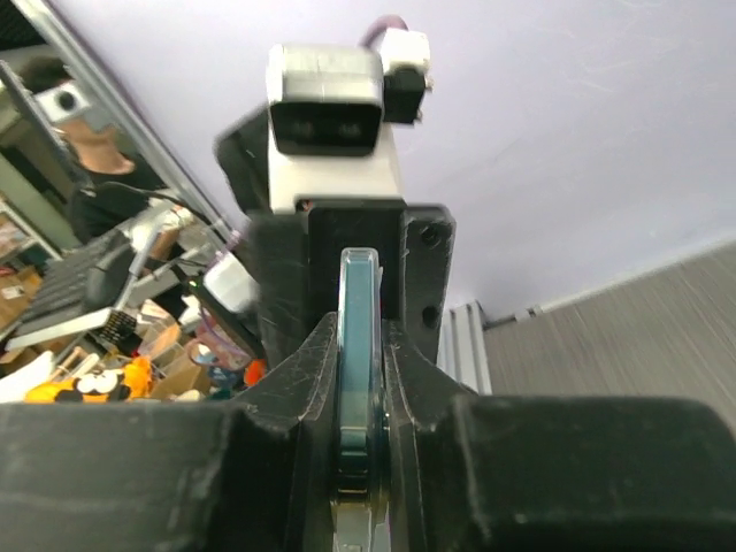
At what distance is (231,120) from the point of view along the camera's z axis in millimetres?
621

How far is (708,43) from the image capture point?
1.700 ft

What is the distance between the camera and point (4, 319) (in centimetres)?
325.0

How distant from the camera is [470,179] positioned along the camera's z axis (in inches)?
25.24

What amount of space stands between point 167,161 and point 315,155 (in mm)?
536

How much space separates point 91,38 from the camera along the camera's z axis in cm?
58.1

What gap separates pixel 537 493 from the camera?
0.030 meters

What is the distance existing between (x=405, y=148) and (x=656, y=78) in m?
0.318

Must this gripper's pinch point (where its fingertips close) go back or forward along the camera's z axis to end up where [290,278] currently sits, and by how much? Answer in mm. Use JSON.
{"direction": "forward", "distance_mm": 29}

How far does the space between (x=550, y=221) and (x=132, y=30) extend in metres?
0.623

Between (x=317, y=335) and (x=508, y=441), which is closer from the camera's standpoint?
(x=508, y=441)

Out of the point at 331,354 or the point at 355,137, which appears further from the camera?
the point at 355,137

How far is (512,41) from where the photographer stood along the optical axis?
0.539m

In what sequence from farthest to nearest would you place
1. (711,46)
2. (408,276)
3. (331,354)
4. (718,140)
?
(718,140) → (711,46) → (408,276) → (331,354)

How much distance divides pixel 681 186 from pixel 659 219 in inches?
2.02

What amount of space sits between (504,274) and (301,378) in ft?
2.202

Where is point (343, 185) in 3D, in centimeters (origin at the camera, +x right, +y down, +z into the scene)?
(-1.2, -3.9, 19.8)

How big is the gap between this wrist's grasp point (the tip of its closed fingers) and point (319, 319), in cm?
3.9

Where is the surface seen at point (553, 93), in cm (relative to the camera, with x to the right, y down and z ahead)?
(23.3, -23.0, 56.6)

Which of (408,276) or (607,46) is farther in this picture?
(607,46)

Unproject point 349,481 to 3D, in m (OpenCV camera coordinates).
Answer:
(-0.004, 0.042, 0.092)

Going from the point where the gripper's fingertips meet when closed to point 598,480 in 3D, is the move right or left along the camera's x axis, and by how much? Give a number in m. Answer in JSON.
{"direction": "right", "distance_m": 0.018}

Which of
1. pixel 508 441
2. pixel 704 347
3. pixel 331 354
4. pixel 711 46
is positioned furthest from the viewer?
pixel 711 46

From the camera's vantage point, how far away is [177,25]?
0.561 m

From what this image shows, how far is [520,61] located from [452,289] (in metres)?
0.352

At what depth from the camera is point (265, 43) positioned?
0.562m

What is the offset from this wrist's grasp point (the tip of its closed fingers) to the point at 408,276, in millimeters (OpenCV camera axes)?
(19, -18, 33)
